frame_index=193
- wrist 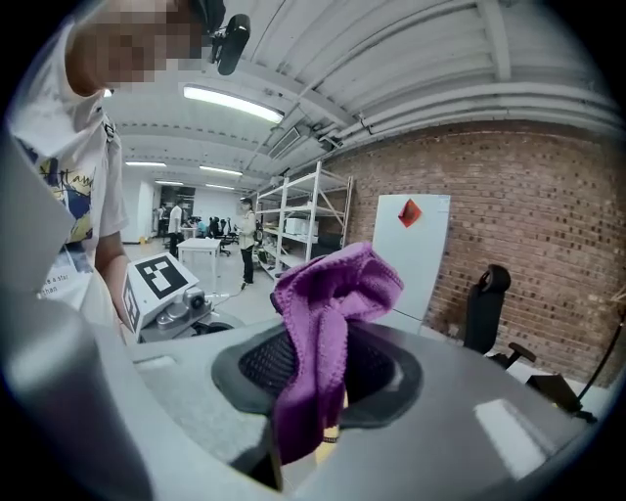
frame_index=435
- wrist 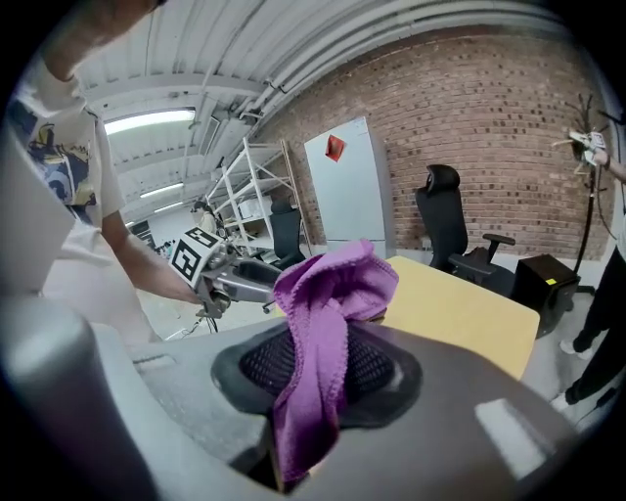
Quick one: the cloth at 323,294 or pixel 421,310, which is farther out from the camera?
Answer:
pixel 421,310
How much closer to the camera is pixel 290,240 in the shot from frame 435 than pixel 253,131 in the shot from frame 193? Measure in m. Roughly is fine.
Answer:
0.7
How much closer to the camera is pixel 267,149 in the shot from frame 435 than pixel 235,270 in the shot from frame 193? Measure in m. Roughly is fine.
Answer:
1.4
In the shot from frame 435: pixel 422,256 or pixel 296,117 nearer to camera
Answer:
pixel 422,256
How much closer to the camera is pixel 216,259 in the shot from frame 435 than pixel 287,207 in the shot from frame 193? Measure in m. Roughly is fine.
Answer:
2.0
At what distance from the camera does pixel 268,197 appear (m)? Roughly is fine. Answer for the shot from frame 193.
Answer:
3.5
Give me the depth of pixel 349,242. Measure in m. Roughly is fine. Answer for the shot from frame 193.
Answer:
2.1
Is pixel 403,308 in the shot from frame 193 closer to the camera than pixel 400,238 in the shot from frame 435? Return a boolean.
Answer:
true
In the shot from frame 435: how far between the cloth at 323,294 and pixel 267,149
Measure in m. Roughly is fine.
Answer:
2.1
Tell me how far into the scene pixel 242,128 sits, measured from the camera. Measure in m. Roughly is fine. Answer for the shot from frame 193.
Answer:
2.1
